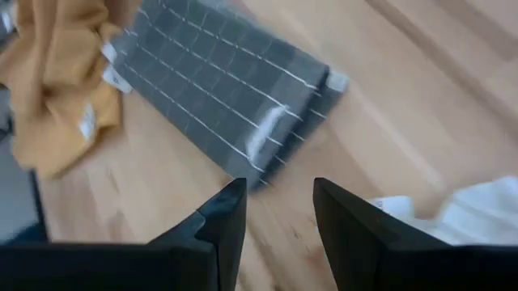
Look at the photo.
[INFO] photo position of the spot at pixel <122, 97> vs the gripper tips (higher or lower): Higher.
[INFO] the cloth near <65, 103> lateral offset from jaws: Left 31 cm.
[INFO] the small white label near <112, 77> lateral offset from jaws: Left 22 cm.
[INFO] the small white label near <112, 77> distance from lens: 37 cm.
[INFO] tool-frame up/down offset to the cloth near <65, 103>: Down 3 cm.
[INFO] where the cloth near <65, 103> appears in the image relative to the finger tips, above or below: Above.
